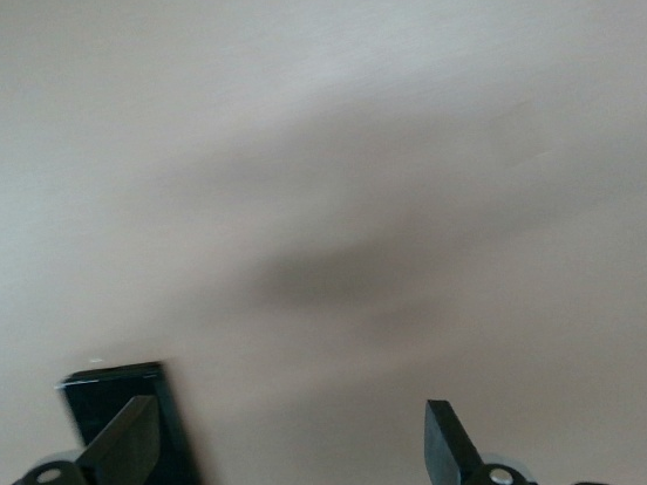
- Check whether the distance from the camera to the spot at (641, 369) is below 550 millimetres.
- Yes.
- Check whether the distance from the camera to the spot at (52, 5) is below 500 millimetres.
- Yes.
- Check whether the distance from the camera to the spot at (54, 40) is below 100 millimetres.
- No.
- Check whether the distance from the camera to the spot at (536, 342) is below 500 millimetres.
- Yes.
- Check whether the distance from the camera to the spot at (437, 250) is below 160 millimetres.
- No.
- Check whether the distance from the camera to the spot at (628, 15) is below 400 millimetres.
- Yes.
